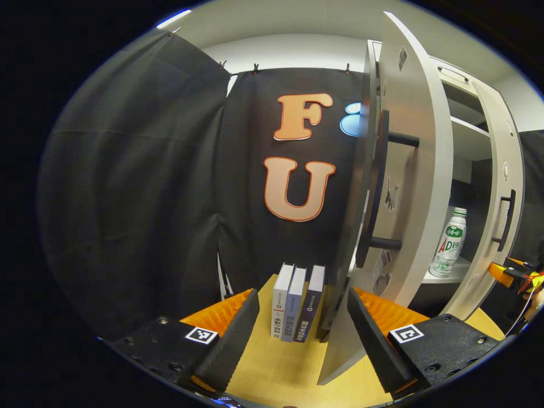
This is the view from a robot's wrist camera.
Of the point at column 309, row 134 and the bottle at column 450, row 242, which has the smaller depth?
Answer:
The bottle at column 450, row 242.
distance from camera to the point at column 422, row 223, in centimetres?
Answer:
Approximately 8.5 cm.
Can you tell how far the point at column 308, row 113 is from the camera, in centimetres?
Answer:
Approximately 76.6 cm.
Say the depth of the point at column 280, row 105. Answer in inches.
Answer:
Approximately 32.2 in.
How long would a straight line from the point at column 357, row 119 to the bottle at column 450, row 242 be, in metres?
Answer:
Approximately 0.692 m.
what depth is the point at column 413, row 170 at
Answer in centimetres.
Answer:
Approximately 11.0 cm.
